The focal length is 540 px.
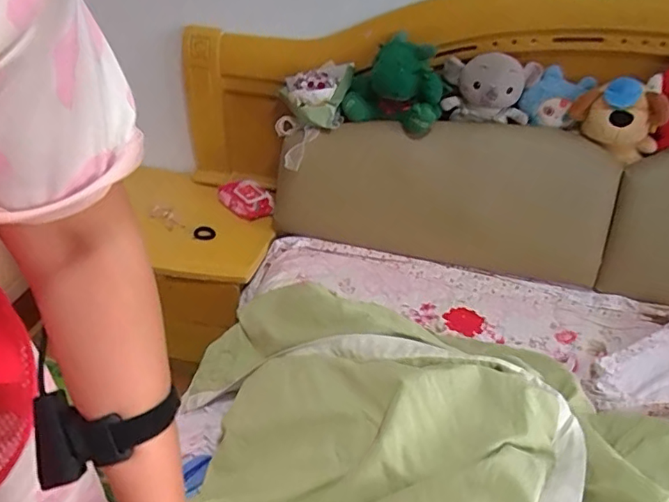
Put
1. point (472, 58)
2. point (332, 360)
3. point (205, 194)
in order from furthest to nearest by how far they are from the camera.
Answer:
point (205, 194), point (472, 58), point (332, 360)

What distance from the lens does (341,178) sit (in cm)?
138.1

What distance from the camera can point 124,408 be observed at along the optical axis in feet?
1.267

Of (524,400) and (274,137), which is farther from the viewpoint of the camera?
(274,137)

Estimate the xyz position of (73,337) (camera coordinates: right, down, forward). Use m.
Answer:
(-0.181, 0.060, 0.374)

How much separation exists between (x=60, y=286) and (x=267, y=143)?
1.088m

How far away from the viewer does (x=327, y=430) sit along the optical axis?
2.258 ft

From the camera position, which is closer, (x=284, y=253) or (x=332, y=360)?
(x=332, y=360)

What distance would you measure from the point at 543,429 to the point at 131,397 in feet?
1.503

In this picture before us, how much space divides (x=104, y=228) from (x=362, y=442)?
16.61 inches

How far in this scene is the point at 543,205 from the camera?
1.408 meters

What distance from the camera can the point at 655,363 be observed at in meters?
1.057

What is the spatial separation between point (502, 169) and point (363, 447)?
92.5cm

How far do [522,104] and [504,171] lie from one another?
0.202 meters

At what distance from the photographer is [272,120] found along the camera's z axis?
4.490 ft

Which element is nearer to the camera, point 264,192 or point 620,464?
point 620,464

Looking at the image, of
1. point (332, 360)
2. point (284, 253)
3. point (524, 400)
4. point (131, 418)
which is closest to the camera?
point (131, 418)

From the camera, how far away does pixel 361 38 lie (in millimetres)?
1198

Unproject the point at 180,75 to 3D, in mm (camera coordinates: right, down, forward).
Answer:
(-416, -475, 1464)

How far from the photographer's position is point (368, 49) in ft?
3.792

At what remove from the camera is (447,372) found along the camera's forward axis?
2.241 ft

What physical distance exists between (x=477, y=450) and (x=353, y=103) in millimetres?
874

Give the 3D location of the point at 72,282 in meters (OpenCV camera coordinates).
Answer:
(-0.176, 0.021, 0.363)
